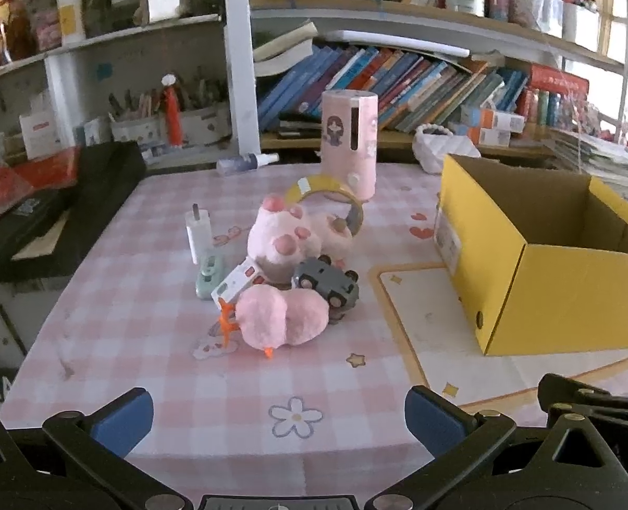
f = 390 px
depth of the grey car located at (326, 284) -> Around 34.5 centimeters.
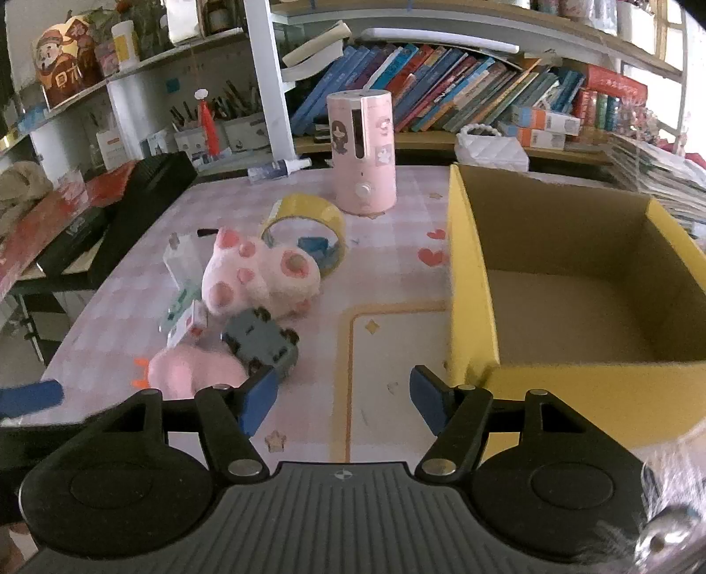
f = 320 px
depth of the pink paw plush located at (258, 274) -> Around 27.2 centimeters.
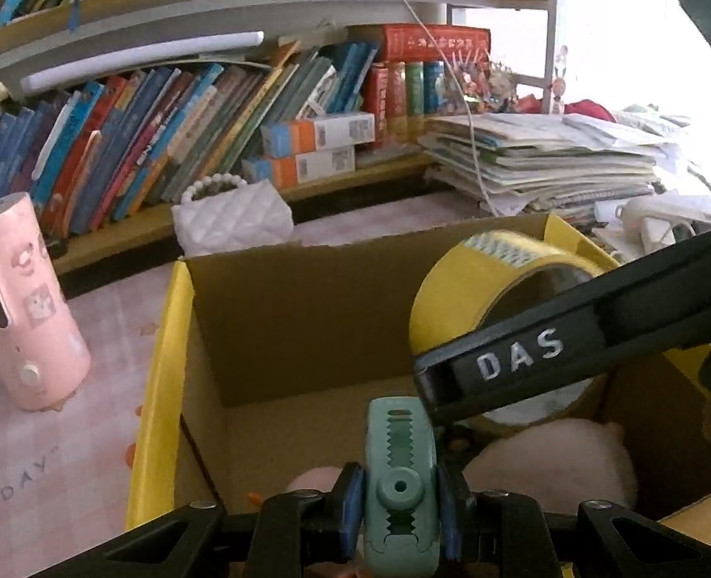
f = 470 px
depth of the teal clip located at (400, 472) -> Around 11.3 centimeters.
